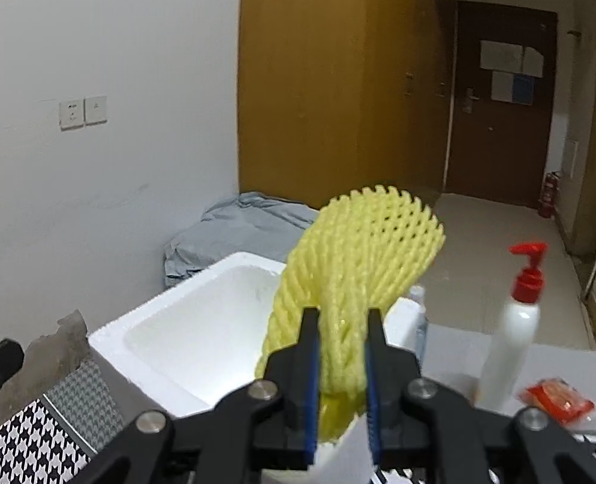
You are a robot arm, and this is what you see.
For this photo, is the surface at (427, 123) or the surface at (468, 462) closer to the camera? The surface at (468, 462).
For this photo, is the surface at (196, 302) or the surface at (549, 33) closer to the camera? The surface at (196, 302).
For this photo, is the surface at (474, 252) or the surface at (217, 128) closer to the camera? The surface at (217, 128).
